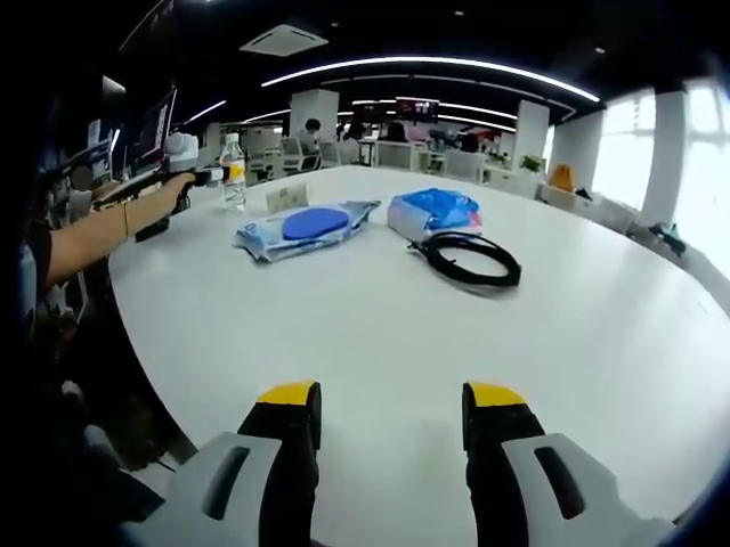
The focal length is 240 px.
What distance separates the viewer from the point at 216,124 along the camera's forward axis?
4.04m

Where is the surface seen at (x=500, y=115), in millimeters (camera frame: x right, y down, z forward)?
(2899, -4130, 4577)

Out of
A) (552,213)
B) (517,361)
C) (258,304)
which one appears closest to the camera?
(517,361)

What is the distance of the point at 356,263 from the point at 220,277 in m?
0.17

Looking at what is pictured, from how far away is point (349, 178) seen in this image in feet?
2.67

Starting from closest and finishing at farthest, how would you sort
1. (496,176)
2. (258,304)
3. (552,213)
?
(258,304) → (552,213) → (496,176)

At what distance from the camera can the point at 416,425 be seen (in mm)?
126

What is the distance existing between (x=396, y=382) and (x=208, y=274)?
258mm

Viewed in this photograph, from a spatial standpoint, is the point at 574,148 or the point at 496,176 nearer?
the point at 496,176

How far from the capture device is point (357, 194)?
0.60m

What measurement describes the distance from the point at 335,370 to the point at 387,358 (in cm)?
3.9

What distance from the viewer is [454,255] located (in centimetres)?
32.4

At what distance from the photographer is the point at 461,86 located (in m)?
4.35

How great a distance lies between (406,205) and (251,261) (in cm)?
23.5

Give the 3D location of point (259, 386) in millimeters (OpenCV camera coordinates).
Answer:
(-86, 74, 136)

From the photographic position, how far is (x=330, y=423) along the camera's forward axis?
123 millimetres

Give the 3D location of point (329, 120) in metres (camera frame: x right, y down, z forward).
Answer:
(-1.487, -4.172, 5.239)

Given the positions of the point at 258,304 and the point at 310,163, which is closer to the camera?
the point at 258,304

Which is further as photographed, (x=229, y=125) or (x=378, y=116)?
(x=229, y=125)

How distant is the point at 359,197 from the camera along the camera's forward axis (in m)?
0.56

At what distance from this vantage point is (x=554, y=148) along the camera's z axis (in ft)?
14.34

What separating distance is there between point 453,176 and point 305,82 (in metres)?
5.00

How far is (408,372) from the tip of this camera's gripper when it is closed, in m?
0.04

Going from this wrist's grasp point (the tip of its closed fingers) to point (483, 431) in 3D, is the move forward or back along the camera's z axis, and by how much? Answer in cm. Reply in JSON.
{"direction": "back", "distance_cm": 6.0}

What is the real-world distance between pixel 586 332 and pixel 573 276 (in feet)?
0.50

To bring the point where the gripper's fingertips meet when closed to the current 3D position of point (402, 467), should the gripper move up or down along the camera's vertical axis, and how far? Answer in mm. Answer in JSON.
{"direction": "down", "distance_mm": 48}

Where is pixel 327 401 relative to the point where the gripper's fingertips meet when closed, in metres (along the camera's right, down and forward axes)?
(-0.048, 0.023, 0.008)
